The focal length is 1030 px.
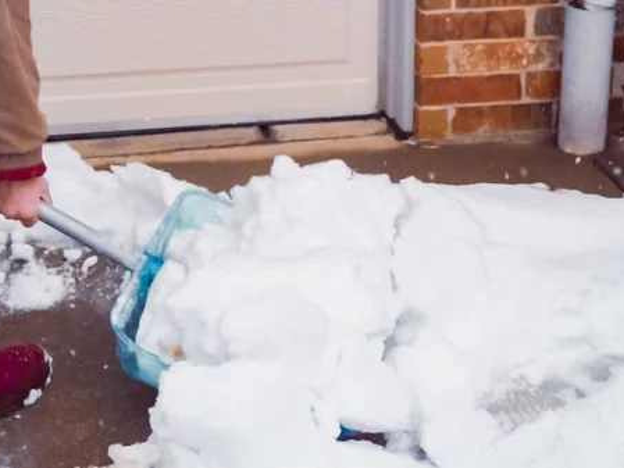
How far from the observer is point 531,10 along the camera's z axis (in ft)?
9.22

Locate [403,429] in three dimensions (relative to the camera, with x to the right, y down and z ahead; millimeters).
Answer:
(142, 302, 1589)

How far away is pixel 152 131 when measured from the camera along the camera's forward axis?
3008mm

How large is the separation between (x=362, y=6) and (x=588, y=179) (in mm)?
805

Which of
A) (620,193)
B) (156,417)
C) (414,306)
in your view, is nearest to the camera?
(156,417)

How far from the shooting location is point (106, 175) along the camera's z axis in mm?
2626

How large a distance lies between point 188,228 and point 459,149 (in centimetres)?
119

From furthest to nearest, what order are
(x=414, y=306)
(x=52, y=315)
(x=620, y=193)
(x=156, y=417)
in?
(x=620, y=193), (x=52, y=315), (x=414, y=306), (x=156, y=417)

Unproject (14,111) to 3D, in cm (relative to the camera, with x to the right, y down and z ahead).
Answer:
(-43, -18, 152)

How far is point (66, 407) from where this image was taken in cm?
182

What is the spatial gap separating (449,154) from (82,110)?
104 cm

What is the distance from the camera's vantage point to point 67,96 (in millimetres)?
2917

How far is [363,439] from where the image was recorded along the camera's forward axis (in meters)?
1.65

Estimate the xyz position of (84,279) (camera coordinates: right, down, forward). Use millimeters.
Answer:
(-489, 98, 2225)

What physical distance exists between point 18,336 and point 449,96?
1.42 meters

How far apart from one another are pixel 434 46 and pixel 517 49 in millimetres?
238

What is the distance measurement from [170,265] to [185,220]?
20 centimetres

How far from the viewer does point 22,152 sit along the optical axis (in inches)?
61.5

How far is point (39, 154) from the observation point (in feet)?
5.24

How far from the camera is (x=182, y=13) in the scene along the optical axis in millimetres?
2861

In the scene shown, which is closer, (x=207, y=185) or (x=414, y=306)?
(x=414, y=306)

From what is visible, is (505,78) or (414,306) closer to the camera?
(414,306)
